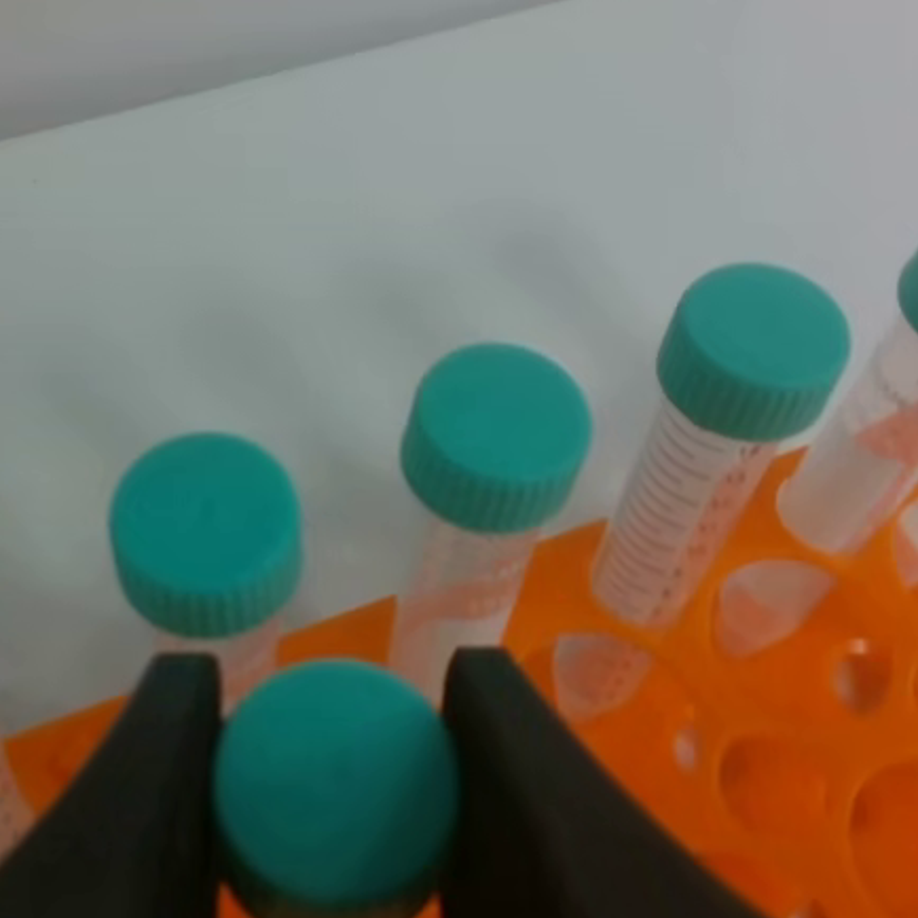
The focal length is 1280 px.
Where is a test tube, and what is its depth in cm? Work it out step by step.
Pixel: (333, 775)
Opposite edges: (214, 796), (457, 796)
Span in pixels = 457 - 214 = 243 px
Real span ≈ 2.0 cm
Distance from the camera = focal length · real span / span in pixels = 1280 · 2.0 / 243 = 10.5 cm
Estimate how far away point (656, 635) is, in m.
0.20
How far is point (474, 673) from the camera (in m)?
0.11
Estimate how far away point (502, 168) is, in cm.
32.4
